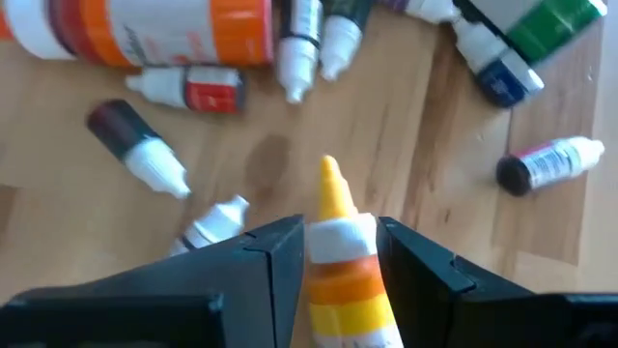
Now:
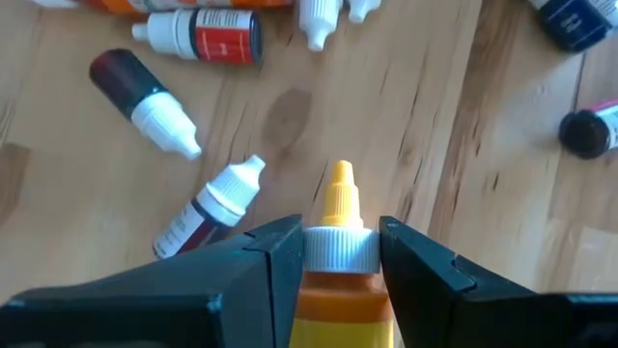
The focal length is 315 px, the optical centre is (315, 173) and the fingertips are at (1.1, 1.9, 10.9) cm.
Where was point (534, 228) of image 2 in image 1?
[480, 254]
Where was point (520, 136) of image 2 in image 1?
[465, 177]
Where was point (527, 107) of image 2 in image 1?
[470, 152]
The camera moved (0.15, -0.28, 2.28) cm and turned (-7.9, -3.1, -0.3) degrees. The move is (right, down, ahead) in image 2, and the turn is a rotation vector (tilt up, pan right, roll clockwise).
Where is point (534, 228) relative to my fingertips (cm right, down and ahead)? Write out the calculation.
Match in image 1: (480, 254)
Lens distortion: small
Without the rotation = (480, 254) rotated by (7.9, 3.1, 0.3) degrees = (497, 212)
Disparity in x = 497 - 534 = -37 px
Pixels from centre = 497 - 315 = 182 px
Depth = (focal length * move right - pixels from centre * move ahead) / disparity = (315 * 0.15 - 182 * 2.28) / (-37) = (47.25 - 414.96) / (-37) = -367.71 / (-37) = 9.9 cm
Right of the camera = (x - centre x) * depth / focal length = (534 - 315) * 9.9 / 315 = 6.9 cm
Down from the camera = (y - centre y) * depth / focal length = (228 - 173) * 9.9 / 315 = 1.7 cm
Offset = (right, down, depth) - fingertips = (6.9, 1.7, 9.9) - (1.1, 1.9, 10.9) = (5.8, -0.2, -1.0) cm
If I closed now, would that point be between the fingertips? no
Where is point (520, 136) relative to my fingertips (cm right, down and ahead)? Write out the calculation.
Match in image 1: (465, 177)
Lens distortion: small
Without the rotation = (465, 177) rotated by (7.9, 3.1, 0.3) degrees = (488, 134)
Disparity in x = 488 - 520 = -32 px
Pixels from centre = 488 - 315 = 173 px
Depth = (focal length * move right - pixels from centre * move ahead) / disparity = (315 * 0.15 - 173 * 2.28) / (-32) = (47.25 - 394.44) / (-32) = -347.19 / (-32) = 10.8 cm
Right of the camera = (x - centre x) * depth / focal length = (520 - 315) * 10.8 / 315 = 7.0 cm
Down from the camera = (y - centre y) * depth / focal length = (136 - 173) * 10.8 / 315 = -1.3 cm
Offset = (right, down, depth) - fingertips = (7.0, -1.3, 10.8) - (1.1, 1.9, 10.9) = (5.9, -3.2, -0.1) cm
If I closed now, would that point be between the fingertips? no
